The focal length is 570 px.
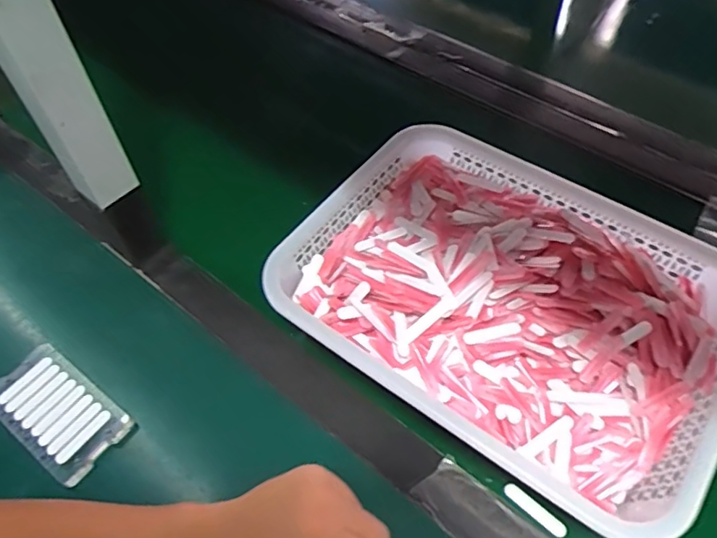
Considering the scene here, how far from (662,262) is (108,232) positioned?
54.4 cm

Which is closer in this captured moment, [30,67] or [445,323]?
[30,67]

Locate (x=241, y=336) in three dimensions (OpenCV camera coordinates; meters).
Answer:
(-0.109, 0.063, 0.533)

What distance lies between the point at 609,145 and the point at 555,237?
0.775 ft

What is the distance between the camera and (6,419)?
1.575 ft

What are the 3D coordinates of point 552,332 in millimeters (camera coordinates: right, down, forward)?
(162, 53, 472)

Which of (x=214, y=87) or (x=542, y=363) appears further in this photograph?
(x=214, y=87)

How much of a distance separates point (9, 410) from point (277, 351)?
227 millimetres

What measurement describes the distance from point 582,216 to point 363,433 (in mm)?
281

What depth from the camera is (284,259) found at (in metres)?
0.49

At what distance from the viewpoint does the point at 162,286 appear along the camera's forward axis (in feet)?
1.83

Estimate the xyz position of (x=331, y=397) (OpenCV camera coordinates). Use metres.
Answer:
(-0.024, 0.113, 0.501)

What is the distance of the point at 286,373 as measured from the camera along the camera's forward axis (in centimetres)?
51.6

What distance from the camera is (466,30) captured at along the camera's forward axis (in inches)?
53.62

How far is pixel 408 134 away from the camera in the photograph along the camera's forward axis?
567mm

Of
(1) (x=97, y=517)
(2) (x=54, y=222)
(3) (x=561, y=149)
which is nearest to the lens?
(1) (x=97, y=517)

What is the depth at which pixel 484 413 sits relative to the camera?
1.442 ft

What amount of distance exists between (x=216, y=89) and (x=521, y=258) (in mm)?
673

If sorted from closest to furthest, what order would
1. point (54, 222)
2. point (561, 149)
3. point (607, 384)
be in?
point (607, 384) < point (54, 222) < point (561, 149)

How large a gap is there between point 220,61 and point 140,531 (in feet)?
2.51

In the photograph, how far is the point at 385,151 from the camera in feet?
1.82

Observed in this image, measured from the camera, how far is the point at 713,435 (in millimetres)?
390
